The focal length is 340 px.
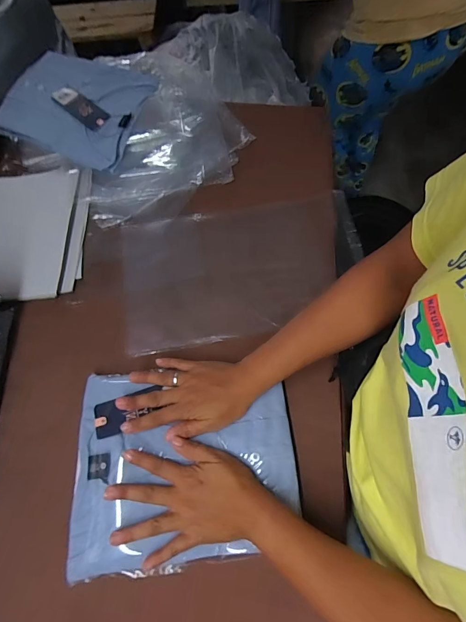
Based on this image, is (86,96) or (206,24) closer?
(86,96)

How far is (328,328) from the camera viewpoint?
1.260ft

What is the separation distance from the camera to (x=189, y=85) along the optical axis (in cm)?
71.9

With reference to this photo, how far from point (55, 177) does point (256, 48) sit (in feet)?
1.77

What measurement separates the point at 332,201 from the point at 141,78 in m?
0.44

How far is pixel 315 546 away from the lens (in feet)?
1.04

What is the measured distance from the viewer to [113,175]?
0.61 meters

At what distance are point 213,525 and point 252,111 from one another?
720mm

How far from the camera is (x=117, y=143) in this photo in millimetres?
613

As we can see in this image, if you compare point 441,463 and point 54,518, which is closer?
point 441,463

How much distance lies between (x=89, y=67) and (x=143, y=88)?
0.12 m

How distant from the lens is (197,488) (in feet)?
1.22

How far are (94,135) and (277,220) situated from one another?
0.38 m

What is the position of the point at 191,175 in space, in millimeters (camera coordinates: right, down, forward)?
(-76, -252, 613)

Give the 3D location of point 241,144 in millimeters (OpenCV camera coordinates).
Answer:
(17, -325, 641)

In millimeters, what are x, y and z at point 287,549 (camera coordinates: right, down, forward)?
(50, 218, 318)

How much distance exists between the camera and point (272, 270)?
544 millimetres

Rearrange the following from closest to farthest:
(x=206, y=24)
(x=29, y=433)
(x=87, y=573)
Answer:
1. (x=87, y=573)
2. (x=29, y=433)
3. (x=206, y=24)

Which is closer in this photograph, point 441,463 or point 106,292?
point 441,463

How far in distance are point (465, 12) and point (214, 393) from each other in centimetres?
99.6

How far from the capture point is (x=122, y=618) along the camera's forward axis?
392 millimetres

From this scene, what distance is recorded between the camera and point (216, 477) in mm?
373

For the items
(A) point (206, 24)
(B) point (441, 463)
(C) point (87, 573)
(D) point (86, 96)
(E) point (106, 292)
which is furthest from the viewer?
(A) point (206, 24)
